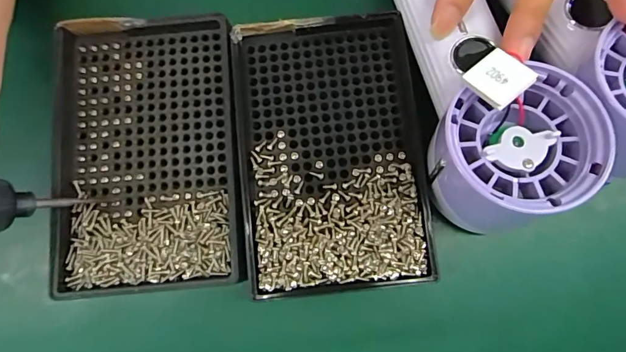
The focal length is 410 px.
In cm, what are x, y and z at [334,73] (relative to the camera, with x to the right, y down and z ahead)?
(1.2, -5.5, 21.7)

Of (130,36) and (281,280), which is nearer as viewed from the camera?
(281,280)

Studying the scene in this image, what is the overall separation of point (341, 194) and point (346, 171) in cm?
1.2

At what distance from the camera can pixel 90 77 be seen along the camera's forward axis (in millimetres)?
226

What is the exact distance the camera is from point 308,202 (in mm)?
208

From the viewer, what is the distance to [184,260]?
0.661 feet

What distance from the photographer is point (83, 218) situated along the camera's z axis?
0.214 metres

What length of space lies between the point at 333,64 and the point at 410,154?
63 mm

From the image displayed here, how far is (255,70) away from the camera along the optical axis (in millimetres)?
220

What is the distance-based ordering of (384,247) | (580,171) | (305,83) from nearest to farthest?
(580,171) → (384,247) → (305,83)

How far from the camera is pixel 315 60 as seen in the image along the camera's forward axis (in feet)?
0.718

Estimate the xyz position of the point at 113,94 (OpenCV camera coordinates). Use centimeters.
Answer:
(-10.7, -4.4, 22.5)

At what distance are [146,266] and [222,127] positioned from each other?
0.254 ft

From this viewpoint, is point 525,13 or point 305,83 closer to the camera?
point 525,13

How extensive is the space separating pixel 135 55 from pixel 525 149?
0.201 m

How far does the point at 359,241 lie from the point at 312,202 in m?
0.030

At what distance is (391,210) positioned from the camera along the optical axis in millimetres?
201

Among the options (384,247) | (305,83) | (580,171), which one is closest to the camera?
(580,171)

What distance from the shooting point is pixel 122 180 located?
21.8cm

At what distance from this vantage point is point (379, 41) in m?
0.218

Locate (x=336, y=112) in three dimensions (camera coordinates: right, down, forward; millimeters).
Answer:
(12, -33, 213)

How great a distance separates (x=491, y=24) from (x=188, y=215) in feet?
0.566

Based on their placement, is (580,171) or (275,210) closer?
(580,171)
